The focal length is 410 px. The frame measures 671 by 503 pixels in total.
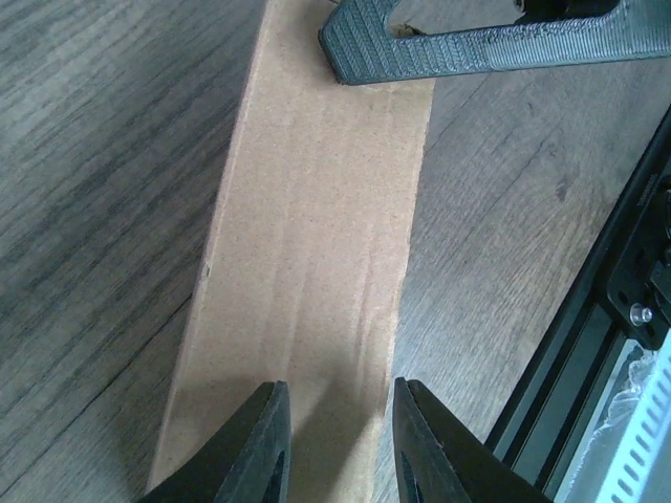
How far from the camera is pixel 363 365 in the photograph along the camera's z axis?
4.04 inches

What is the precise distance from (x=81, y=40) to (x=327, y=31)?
0.132 meters

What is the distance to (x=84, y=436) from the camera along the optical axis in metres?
0.158

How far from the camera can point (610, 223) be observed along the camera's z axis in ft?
0.956

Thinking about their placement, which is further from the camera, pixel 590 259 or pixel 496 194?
pixel 590 259

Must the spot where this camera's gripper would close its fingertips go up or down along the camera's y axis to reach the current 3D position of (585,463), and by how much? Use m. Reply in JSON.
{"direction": "down", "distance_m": 0.099}

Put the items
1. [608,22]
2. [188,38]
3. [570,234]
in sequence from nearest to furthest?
[608,22], [188,38], [570,234]

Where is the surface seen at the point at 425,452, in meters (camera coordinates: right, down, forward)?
(0.014, 0.032, 0.066)

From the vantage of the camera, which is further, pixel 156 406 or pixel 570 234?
pixel 570 234

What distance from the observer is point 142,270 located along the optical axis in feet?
0.561

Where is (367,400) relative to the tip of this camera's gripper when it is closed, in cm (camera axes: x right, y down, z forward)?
(0.6, 0.2, 0.7)

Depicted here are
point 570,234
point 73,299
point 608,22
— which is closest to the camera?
point 608,22

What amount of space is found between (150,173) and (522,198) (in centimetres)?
21.5

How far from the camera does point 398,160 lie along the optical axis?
108 mm

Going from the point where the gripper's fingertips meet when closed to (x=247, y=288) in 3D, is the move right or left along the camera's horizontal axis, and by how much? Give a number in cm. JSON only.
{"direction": "left", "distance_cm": 2.3}

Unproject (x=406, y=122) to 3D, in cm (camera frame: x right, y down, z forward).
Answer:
(1.8, -3.6, 11.0)

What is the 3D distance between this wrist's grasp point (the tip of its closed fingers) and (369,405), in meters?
0.010

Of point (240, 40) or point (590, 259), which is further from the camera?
point (590, 259)

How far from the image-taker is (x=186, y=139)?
0.597 ft

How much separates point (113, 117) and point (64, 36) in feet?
0.121

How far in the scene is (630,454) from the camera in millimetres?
276

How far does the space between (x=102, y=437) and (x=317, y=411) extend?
11.3 cm

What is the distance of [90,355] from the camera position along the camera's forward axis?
16.1 centimetres

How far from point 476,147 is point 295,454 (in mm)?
210

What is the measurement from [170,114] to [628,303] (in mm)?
304

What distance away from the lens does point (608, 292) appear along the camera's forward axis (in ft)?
0.886

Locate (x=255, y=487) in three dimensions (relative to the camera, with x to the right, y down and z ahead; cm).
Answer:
(-1.3, 3.7, 6.5)
